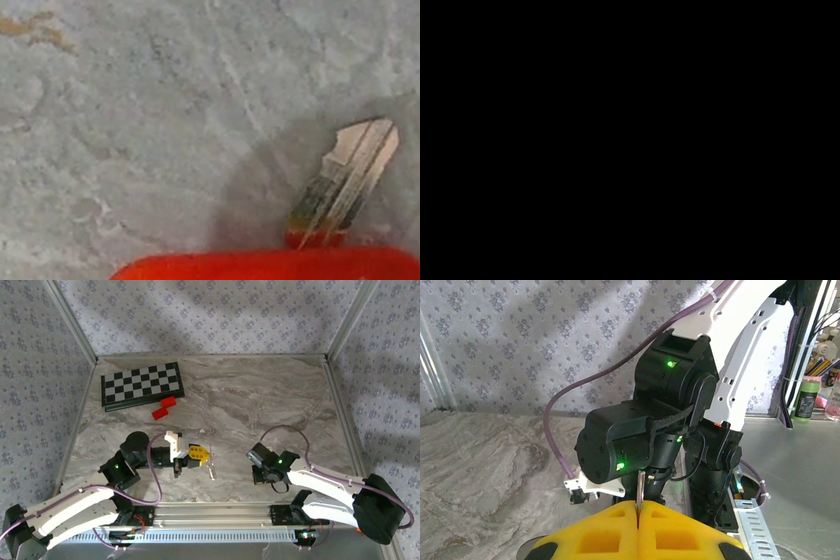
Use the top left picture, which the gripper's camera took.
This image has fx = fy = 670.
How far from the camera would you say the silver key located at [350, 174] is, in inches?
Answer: 3.6 in
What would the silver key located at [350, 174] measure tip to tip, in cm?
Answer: 2.0 cm
